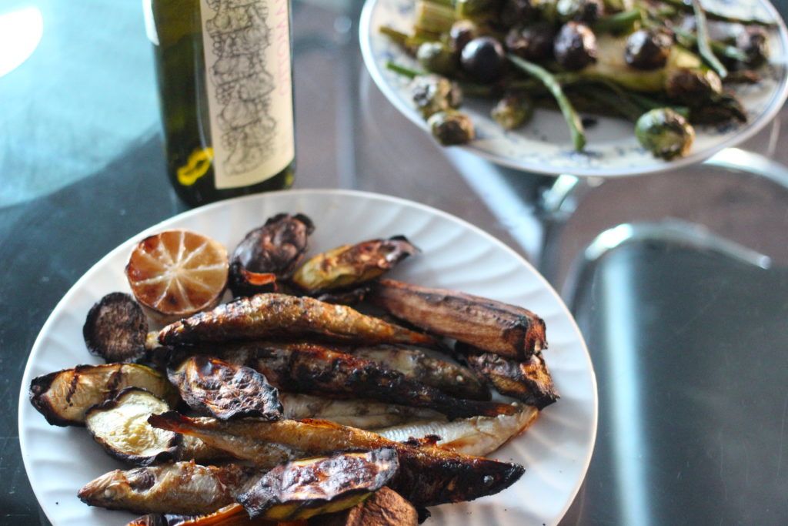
How broad is the charred brussels sprout near <664, 133>?
[1] 1.3 centimetres
[2] 6.3 centimetres
[3] 0.6 centimetres
[4] 2.9 centimetres
4
Quick check: how far is the blackened vegetable piece near <352, 264> from the charred brussels sprout near <664, 133>?
[1] 12.9 centimetres
[2] 36.1 centimetres
[3] 25.6 centimetres
[4] 18.2 centimetres
4
